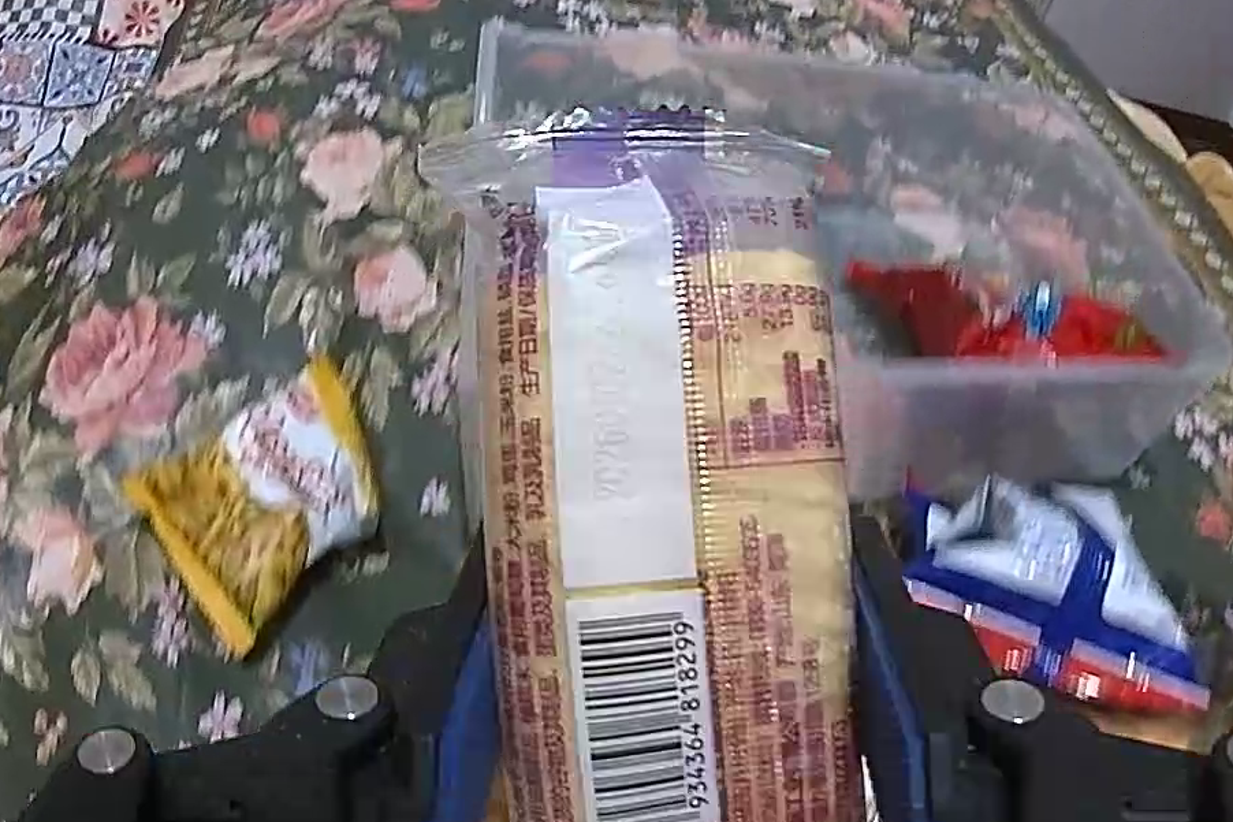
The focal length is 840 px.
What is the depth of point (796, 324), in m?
0.10
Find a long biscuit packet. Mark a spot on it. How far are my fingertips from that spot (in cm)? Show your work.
Where the fingertips would meet: pixel (685, 544), depth: about 13.1 cm
Long biscuit packet: pixel (649, 302), depth: about 9.5 cm
Forward = object depth - fingertip depth = 9.5 - 13.1 = -3.6 cm
Right of the fingertips: about -0.4 cm
Down from the fingertips: about -3.7 cm
Distance = sqrt(forward^2 + right^2 + down^2) = sqrt((-3.6)^2 + (-0.4)^2 + (-3.7)^2) = 5.2 cm
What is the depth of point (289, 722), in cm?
7.0
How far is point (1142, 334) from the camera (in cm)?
25.0
